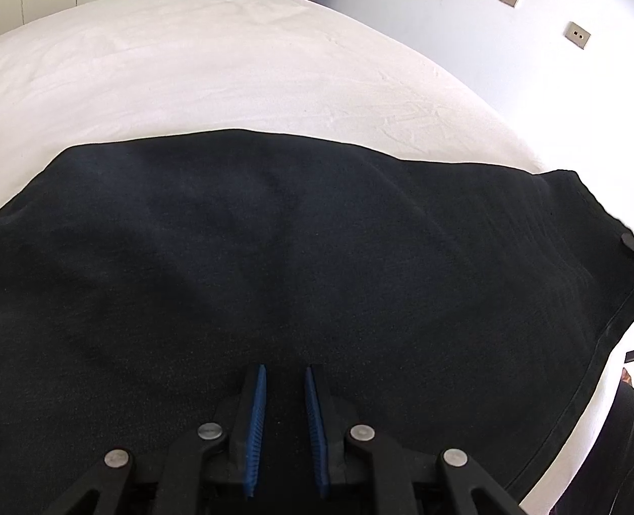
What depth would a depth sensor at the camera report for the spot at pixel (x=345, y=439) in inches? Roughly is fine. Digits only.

3

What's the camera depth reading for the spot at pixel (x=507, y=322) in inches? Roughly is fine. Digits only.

6

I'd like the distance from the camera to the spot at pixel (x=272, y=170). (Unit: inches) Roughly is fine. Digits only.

6

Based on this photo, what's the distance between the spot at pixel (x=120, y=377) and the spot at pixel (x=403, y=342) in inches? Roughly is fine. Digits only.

5

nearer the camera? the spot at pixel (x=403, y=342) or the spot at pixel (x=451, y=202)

spot at pixel (x=403, y=342)

